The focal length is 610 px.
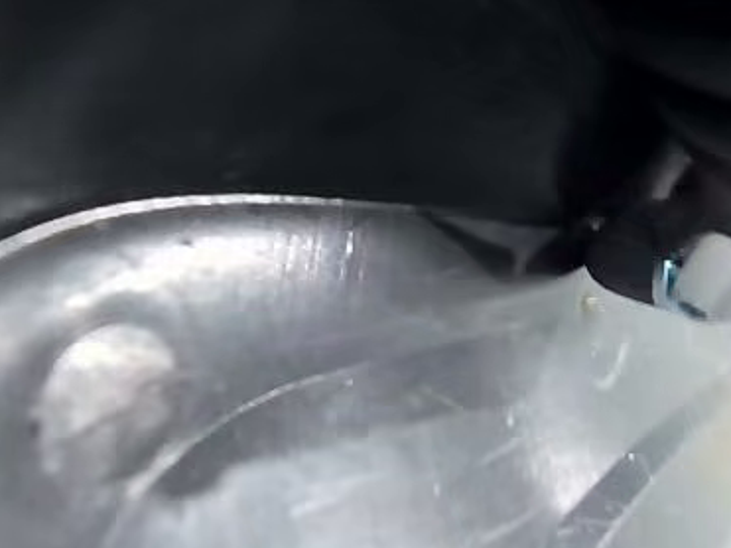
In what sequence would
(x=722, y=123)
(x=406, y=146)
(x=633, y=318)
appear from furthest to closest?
(x=633, y=318)
(x=406, y=146)
(x=722, y=123)

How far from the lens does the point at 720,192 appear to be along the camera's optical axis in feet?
0.27

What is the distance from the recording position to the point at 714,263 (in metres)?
0.09

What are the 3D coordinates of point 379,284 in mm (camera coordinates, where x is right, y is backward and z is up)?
(3, -109, -2)

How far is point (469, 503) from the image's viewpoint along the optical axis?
0.350 ft

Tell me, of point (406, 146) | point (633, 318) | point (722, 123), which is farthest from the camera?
point (633, 318)

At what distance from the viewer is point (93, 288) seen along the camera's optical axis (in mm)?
90

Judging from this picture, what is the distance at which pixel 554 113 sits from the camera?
0.10m

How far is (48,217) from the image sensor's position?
0.292 ft

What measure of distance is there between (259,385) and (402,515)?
3.2 centimetres

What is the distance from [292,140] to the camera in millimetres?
95

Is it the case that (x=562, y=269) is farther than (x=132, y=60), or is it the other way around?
(x=562, y=269)

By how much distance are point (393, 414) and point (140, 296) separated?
44 mm

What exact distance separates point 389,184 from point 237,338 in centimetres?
3.4

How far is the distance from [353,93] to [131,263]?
0.129 feet

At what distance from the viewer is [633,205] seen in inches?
4.21

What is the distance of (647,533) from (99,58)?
129 mm

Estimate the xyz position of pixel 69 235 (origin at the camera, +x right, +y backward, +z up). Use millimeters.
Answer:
(-39, -90, 5)

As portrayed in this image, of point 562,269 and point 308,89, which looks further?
point 562,269

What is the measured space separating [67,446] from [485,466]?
6.7 cm

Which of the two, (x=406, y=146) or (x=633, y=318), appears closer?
(x=406, y=146)

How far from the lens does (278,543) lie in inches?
3.52

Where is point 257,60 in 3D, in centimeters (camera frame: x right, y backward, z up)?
(-1.3, -8.4, 2.7)
